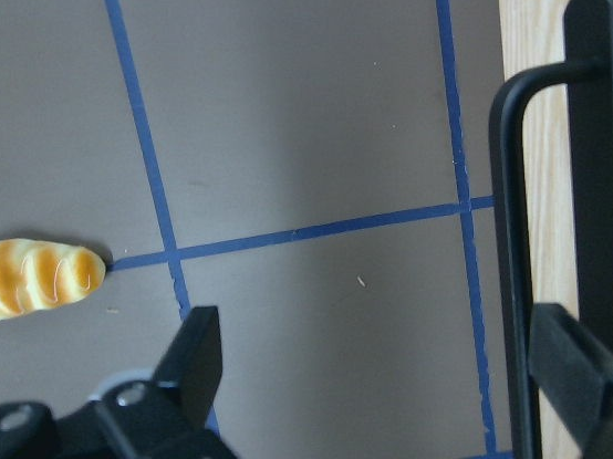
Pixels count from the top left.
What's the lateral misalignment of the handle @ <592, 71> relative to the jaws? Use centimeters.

To be in line with the handle @ <592, 71>, the fingertips should slide 8.4 cm to the right.

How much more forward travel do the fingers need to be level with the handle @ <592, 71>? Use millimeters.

For the fingertips to be even with the handle @ <592, 71>, the arm must advance 54 mm.

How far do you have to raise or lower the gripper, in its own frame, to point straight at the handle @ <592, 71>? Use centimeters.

For the arm to point straight at the handle @ <592, 71>, its up/down shift in the gripper frame is 7.5 cm up.

